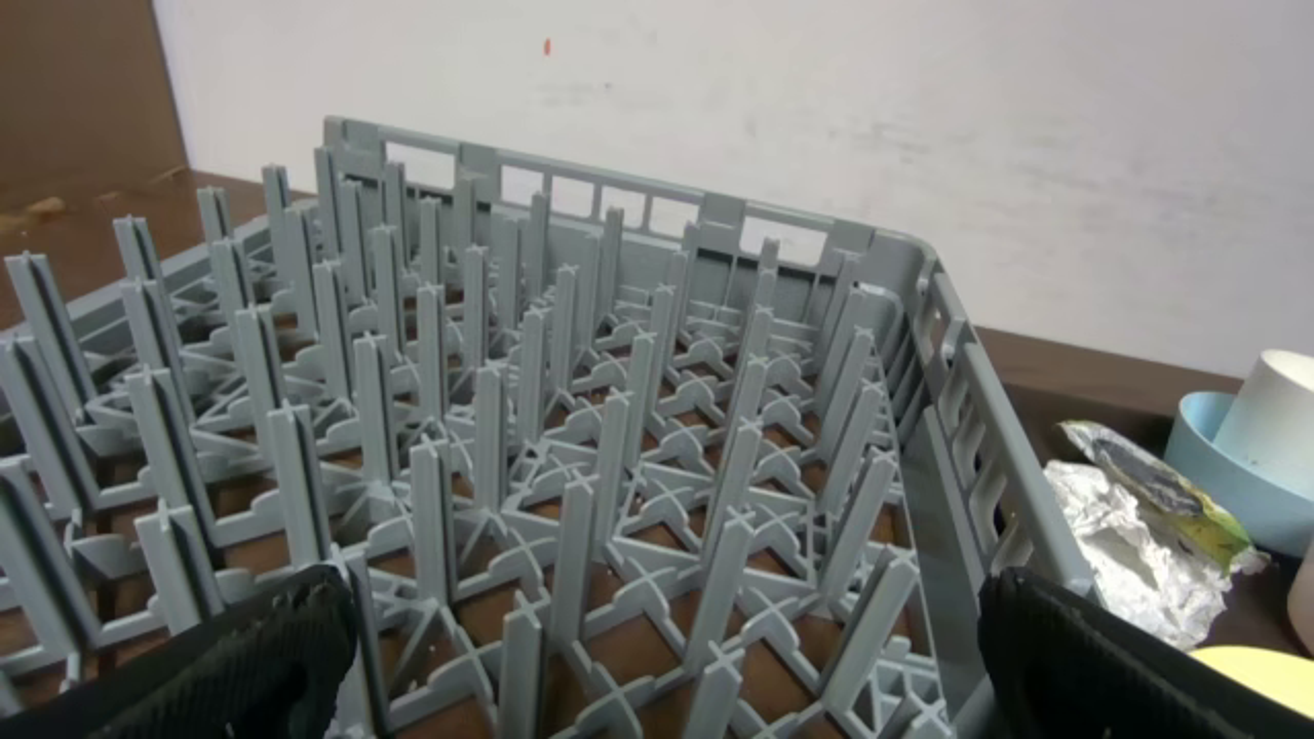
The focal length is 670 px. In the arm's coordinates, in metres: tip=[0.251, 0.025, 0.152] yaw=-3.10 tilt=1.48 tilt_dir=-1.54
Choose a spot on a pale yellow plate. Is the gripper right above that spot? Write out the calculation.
Pale yellow plate: pixel (1276, 674)
Where the gripper would land: below the picture
Gap right in the picture: about 0.297 m
Gap up in the picture: about 0.116 m
Picture right, in the arm's axes = (cos(yaw), sin(yaw)) = (cos(-3.10), sin(-3.10)) = (-0.999, -0.042)
Picture up, in the arm's axes = (-sin(yaw), cos(yaw)) = (0.042, -0.999)
Move = gap right * picture right + gap up * picture up = 0.297 * (-0.999, -0.042) + 0.116 * (0.042, -0.999) = (-0.292, -0.128) m
Goal = tip + move = (0.251, 0.025) + (-0.292, -0.128) = (-0.041, -0.103) m
Distance to move = sqrt((-0.292)^2 + (-0.128)^2) = 0.319 m
Lined up (within 0.02 m)? 0.319 >= 0.02, so no
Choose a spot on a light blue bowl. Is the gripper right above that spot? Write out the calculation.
Light blue bowl: pixel (1276, 514)
Where the gripper would land: below the picture
Gap right in the picture: about 0.373 m
Gap up in the picture: about 0.214 m
Picture right, in the arm's axes = (cos(yaw), sin(yaw)) = (cos(-3.10), sin(-3.10)) = (-0.999, -0.042)
Picture up, in the arm's axes = (-sin(yaw), cos(yaw)) = (0.042, -0.999)
Move = gap right * picture right + gap up * picture up = 0.373 * (-0.999, -0.042) + 0.214 * (0.042, -0.999) = (-0.364, -0.229) m
Goal = tip + move = (0.251, 0.025) + (-0.364, -0.229) = (-0.113, -0.204) m
Distance to move = sqrt((-0.364)^2 + (-0.229)^2) = 0.430 m
Lined up (within 0.02 m)? 0.430 >= 0.02, so no
